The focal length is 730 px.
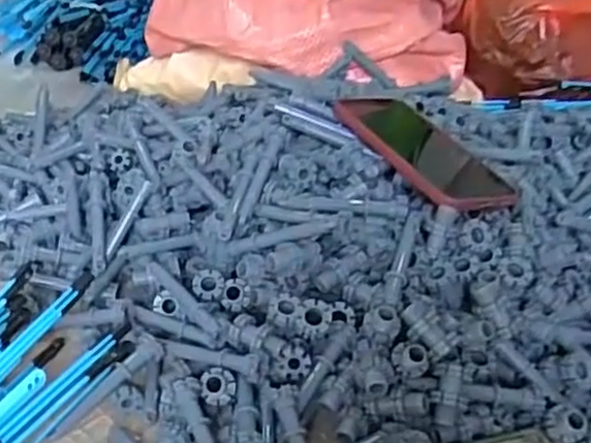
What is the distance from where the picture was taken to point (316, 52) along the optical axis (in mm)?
774

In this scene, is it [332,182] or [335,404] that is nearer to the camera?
[335,404]

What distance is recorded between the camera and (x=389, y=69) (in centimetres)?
80.1

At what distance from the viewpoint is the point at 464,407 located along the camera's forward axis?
1.579ft

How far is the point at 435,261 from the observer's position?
0.54m

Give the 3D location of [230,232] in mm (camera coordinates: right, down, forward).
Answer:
(-50, 9, 555)

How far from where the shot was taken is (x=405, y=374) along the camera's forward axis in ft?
1.58

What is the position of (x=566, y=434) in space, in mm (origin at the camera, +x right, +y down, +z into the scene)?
(172, 137, 479)

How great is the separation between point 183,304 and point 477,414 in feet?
0.70

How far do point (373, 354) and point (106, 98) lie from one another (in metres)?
0.50

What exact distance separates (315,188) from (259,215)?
0.05m

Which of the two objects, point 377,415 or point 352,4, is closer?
point 377,415

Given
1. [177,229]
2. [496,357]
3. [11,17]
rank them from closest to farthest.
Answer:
[496,357]
[177,229]
[11,17]

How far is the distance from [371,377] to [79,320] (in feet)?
0.74

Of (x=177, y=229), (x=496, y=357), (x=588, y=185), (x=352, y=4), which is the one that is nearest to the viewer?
(x=496, y=357)

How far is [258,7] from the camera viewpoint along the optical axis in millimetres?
778

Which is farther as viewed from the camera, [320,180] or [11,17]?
[11,17]

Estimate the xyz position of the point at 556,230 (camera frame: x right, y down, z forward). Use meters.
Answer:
(0.204, 0.009, 0.606)

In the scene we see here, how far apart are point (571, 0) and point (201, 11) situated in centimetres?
39.9

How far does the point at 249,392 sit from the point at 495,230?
0.784ft

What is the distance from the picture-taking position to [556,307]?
1.810 feet

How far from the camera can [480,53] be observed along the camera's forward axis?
87.4 centimetres

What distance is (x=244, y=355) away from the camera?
476mm
